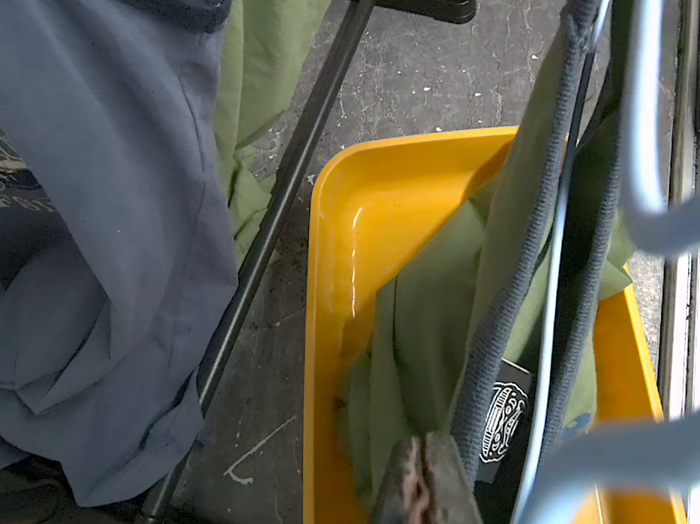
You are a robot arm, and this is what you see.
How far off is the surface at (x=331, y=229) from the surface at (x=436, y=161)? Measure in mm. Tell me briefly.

It comes to 113 millimetres.

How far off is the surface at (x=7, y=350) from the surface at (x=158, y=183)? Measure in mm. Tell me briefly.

It comes to 187 millimetres.

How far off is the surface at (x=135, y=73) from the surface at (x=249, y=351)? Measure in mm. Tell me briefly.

It comes to 289 millimetres.

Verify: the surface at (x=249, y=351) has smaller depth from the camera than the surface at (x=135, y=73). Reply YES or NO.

NO

